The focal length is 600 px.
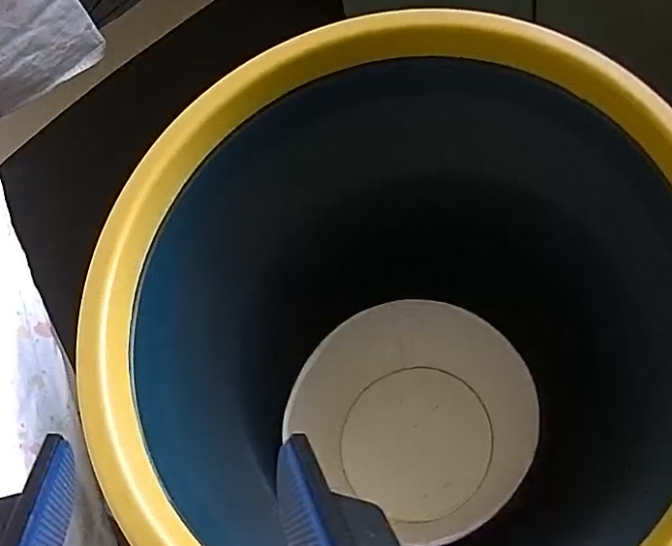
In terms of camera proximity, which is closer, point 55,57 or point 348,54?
point 348,54

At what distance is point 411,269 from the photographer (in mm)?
309

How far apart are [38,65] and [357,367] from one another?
37.0 cm

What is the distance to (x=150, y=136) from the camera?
1089 millimetres

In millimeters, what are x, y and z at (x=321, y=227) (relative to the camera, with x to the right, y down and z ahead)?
(-6, -21, 284)

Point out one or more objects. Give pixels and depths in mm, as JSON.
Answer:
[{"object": "yellow-rimmed blue trash bin", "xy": [423, 350], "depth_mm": 315}]

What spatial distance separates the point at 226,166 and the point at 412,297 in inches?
5.17

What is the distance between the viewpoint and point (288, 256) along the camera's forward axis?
282 mm

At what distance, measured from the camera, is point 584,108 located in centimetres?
21.7

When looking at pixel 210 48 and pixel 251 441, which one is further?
pixel 210 48

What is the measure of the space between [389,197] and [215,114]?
0.309 ft

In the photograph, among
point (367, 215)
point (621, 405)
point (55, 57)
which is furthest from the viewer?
point (55, 57)

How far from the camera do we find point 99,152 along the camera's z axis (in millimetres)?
1102

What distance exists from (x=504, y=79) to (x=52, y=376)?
0.741 ft

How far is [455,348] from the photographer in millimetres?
312

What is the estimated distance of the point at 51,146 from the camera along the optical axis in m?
1.14

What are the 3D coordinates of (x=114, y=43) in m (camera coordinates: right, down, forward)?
(-0.481, -0.540, 1.231)

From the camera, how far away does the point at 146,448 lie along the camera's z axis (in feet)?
0.59
